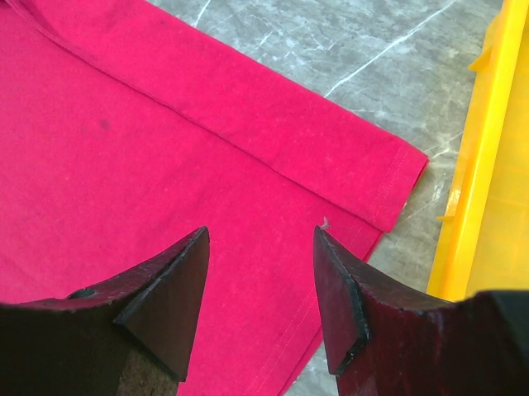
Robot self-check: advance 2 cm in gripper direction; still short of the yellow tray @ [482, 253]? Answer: yep
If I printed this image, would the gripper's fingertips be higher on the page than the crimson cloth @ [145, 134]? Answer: nope
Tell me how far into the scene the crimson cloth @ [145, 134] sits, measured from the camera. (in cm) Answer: 28.4
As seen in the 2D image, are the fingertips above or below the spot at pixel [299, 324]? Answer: above
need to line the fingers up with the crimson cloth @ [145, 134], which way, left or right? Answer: left
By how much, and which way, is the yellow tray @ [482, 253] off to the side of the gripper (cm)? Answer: 17.0 to the right
